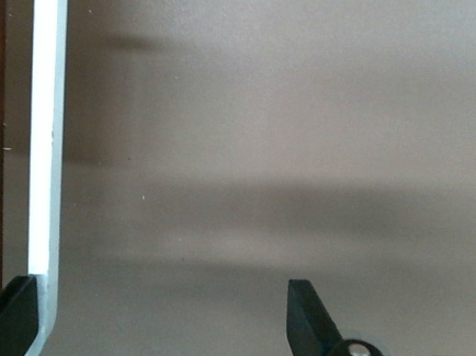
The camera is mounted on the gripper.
- The handle at column 48, row 103: lateral and vertical shift needed to align the TCP?
[a] left: 3.7cm and up: 7.3cm [b] right: 3.7cm and down: 7.3cm [c] left: 3.7cm and down: 7.3cm [d] right: 3.7cm and up: 7.3cm
- [a]
